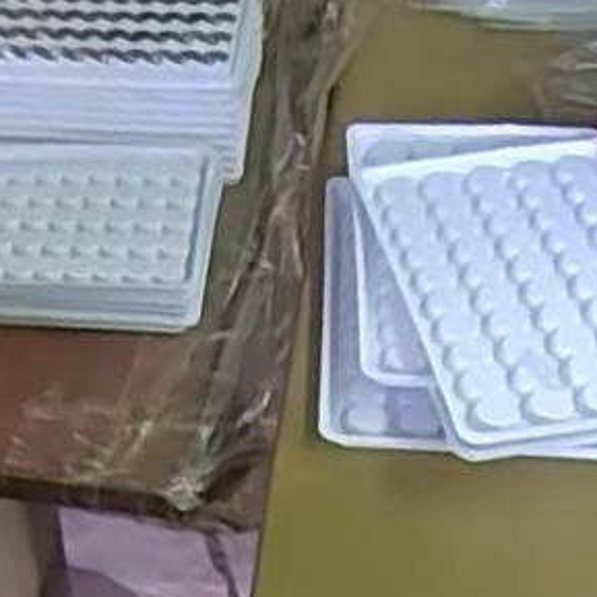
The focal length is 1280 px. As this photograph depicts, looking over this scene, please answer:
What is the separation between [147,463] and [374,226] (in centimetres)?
11.4

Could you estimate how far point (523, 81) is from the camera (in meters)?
0.525

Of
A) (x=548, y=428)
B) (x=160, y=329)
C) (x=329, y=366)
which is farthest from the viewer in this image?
(x=160, y=329)

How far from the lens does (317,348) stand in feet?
1.438

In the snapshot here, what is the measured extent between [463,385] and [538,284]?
0.052 meters

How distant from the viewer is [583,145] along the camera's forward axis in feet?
1.537

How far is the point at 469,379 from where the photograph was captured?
0.388m

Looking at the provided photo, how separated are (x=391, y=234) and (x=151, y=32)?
18.9 cm

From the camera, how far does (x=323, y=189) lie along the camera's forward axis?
48.6 cm

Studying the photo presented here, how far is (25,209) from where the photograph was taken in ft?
1.674

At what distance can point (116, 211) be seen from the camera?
507 mm

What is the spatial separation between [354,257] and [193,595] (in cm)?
75.4

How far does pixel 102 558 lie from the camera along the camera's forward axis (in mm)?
1114

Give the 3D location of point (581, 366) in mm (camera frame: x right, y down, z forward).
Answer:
(83, 20, 394)

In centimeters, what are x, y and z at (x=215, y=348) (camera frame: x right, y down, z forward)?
(-3.1, 1.9, 48.6)

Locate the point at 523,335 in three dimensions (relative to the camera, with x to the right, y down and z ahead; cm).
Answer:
(6.8, 1.1, 40.2)

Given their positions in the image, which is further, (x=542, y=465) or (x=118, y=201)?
(x=118, y=201)

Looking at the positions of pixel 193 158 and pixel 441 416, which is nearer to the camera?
pixel 441 416

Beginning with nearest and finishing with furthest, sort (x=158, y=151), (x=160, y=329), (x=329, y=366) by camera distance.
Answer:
(x=329, y=366) → (x=160, y=329) → (x=158, y=151)

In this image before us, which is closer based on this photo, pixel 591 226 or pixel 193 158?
pixel 591 226

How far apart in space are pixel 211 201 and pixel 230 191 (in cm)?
2.7

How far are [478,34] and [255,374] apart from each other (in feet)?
0.627

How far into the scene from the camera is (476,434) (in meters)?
0.378
